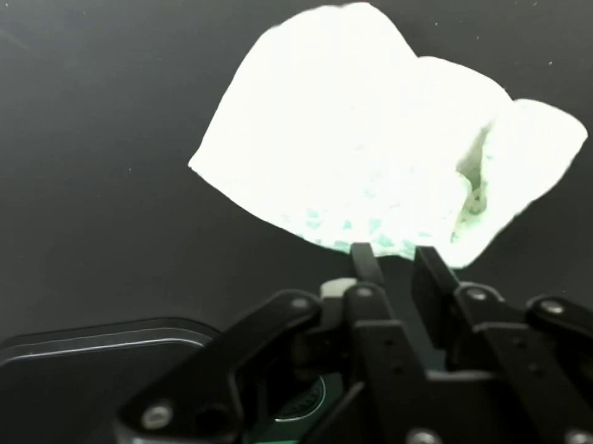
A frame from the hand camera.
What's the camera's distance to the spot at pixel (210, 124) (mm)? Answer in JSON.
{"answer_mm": 334}
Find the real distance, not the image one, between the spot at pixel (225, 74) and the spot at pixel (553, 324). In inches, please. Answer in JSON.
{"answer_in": 10.4}
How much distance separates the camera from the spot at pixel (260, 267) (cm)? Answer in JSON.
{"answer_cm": 39.1}
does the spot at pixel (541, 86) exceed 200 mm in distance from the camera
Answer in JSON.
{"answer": true}
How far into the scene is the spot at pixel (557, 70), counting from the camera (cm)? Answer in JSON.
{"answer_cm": 29.7}
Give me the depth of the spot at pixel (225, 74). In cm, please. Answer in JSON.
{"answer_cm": 31.5}
